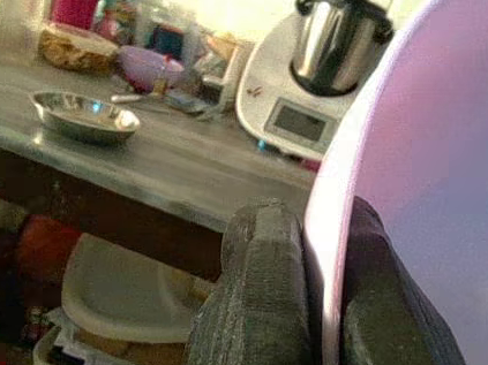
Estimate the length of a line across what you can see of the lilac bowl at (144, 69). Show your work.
Physical span ≈ 12.4 cm
Edges: (119, 59), (176, 82)
Span in the image = √((176 − 119)² + (82 − 59)²) = 61 px
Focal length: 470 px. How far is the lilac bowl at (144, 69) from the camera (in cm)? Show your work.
Depth = focal length × physical span ÷ span in the image = 470 × 12.4 ÷ 61 = 95.5 cm
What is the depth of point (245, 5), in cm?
111.6
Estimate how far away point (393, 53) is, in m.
0.075
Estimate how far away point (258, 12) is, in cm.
111.6
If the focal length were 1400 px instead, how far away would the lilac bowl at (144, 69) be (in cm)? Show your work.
Depth = focal length × physical span ÷ span in the image = 1400 × 12.4 ÷ 61 = 284.6 cm
